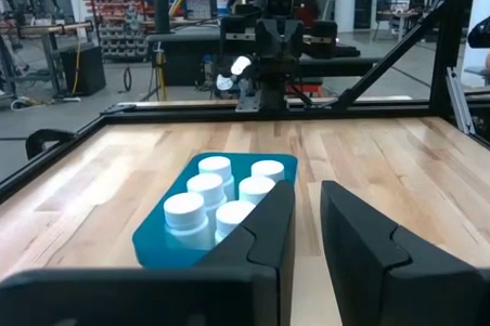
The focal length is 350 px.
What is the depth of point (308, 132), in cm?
68.5
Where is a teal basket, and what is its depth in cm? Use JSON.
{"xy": [158, 256], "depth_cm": 30.3}
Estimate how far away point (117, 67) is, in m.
4.678
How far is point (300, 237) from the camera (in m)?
0.396
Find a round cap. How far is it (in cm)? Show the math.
Location: (184, 211)
Endpoints: (165, 213), (204, 208)
Size in the image = √((204 − 165)² + (213 − 208)²) = 39 px
True size ≈ 3.4 cm
Distance from the camera = focal length × true size ÷ size in the image = 350 × 3.4 ÷ 39 = 30.5 cm
